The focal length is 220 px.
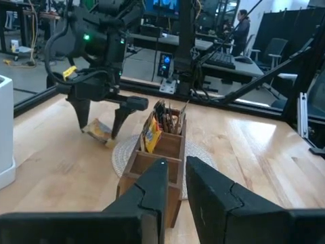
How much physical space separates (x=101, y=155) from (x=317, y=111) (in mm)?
1734

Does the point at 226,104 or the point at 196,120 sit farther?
the point at 226,104

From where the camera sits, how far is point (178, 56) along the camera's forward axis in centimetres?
68.4

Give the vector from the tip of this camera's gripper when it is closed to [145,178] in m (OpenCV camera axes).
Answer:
(-0.012, 0.000, -0.031)

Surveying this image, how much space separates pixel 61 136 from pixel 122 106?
138mm

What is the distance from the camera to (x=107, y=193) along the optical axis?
31.7 cm

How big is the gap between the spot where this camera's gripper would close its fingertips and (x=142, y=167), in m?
0.18

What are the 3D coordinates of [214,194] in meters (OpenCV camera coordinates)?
(0.016, 0.022, 0.068)

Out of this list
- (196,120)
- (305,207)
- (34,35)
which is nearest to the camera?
(305,207)

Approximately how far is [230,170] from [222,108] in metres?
0.34

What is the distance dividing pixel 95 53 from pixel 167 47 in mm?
775

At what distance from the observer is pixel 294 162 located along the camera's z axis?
1.630 feet

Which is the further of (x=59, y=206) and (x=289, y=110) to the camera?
(x=289, y=110)

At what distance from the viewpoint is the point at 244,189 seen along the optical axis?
0.232ft

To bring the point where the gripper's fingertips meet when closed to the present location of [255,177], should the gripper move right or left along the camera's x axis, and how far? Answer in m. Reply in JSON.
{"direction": "right", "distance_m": 0.170}

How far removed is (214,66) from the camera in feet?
3.15

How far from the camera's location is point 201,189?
8.0 cm

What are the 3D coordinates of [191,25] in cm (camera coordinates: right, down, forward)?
(8.0, -27.0, 61.8)

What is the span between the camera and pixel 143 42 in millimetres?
1133

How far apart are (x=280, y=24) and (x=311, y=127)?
3.10 m

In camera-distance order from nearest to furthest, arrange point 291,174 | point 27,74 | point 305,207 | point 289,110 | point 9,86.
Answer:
point 9,86 < point 305,207 < point 291,174 < point 289,110 < point 27,74

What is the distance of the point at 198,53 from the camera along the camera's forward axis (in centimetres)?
70.2

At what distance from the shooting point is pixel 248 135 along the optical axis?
57.9cm

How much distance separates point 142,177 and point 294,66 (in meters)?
0.77

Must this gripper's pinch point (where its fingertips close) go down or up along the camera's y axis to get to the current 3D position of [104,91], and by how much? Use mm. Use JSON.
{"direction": "up", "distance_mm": 71}

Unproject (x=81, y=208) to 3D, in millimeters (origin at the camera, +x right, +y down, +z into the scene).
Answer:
(-108, 115, 286)
